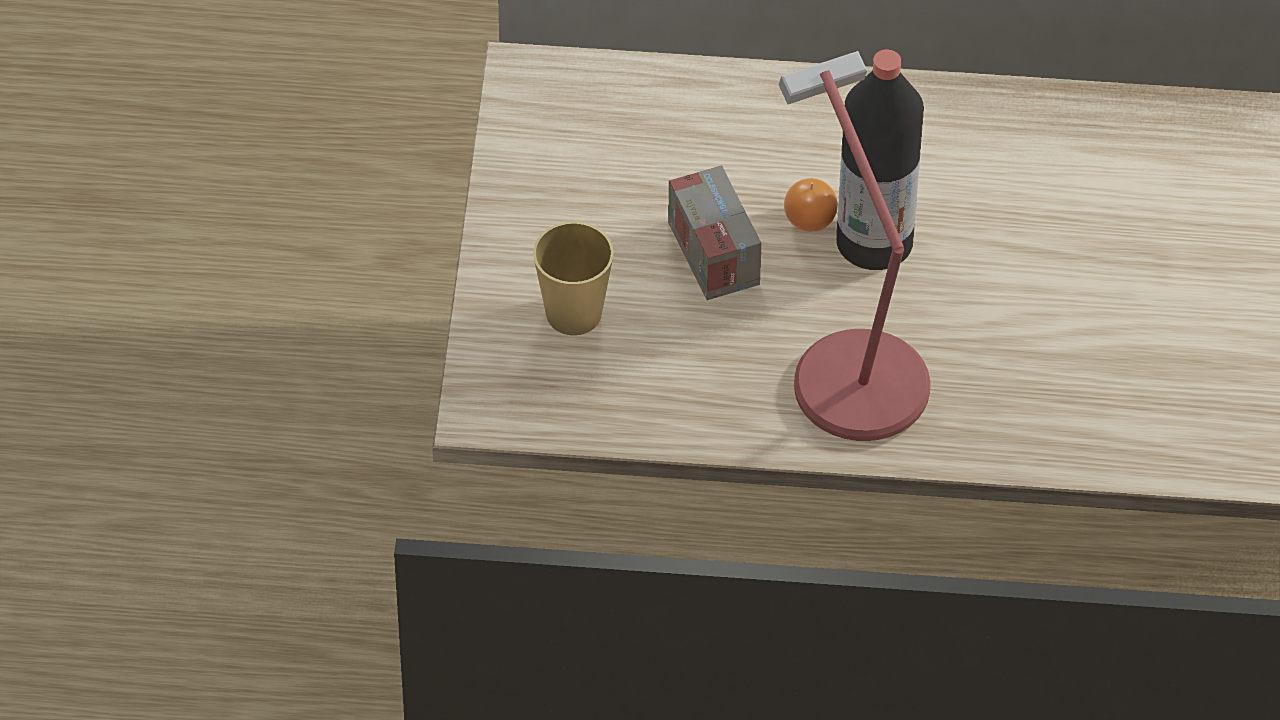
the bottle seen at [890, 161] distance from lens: 529 cm
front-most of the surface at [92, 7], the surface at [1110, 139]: the surface at [1110, 139]
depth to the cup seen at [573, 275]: 540 cm
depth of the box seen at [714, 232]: 537 cm
